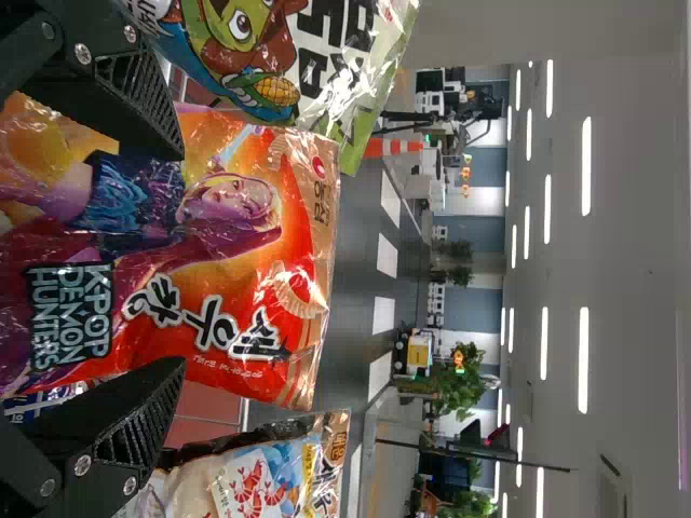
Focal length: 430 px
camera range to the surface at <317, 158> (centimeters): 25.7
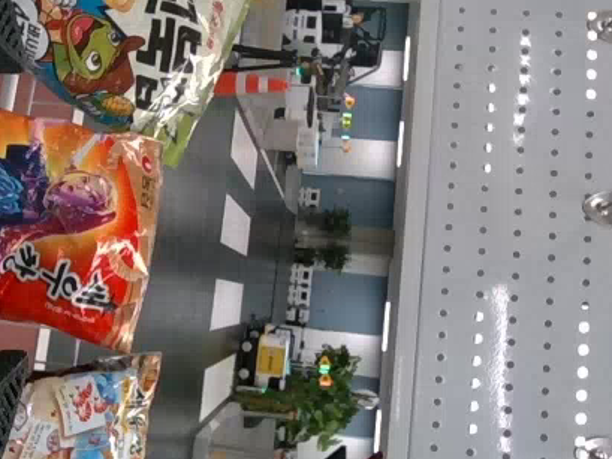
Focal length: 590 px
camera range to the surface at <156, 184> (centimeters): 46.1
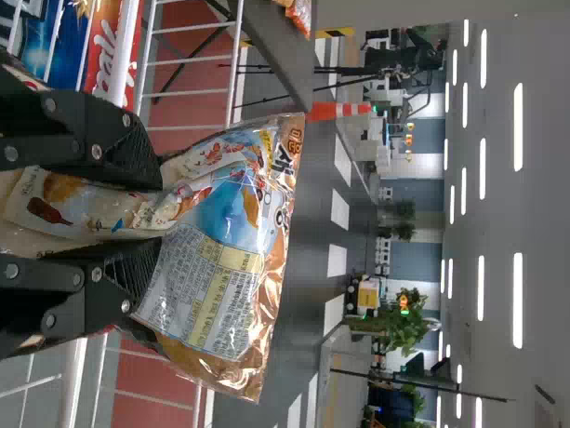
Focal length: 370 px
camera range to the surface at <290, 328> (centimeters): 401.4
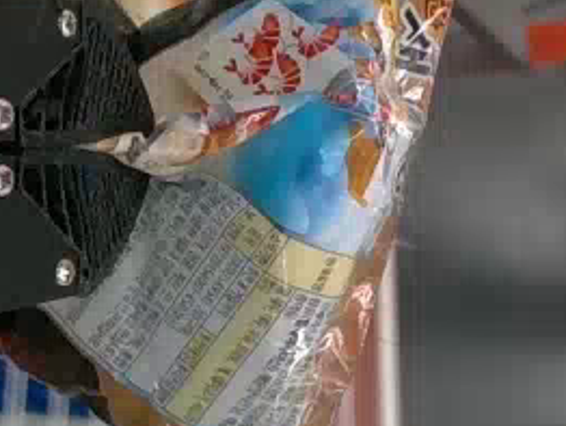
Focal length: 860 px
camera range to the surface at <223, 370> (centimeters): 16.7
